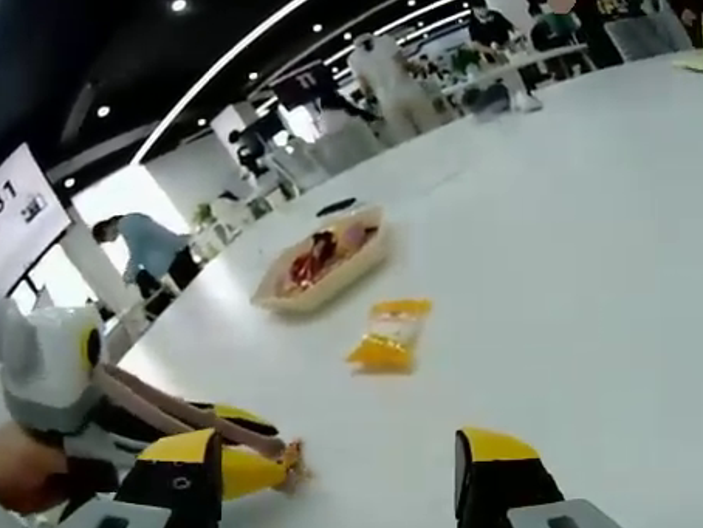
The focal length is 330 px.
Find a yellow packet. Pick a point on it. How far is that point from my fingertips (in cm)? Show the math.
Where the fingertips would meet: at (365, 415), depth ~ 12.8 cm
Yellow packet: at (386, 350), depth ~ 22.9 cm
Ahead = object depth - fingertip depth = 22.9 - 12.8 = 10.1 cm
Right of the fingertips ~ 2.3 cm
Down from the fingertips ~ -0.6 cm
Distance = sqrt(ahead**2 + right**2 + down**2) = sqrt(10.1**2 + 2.3**2 + (-0.6)**2) = 10.4 cm
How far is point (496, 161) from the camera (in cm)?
45.0
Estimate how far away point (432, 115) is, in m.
2.14
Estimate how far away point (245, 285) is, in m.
0.64
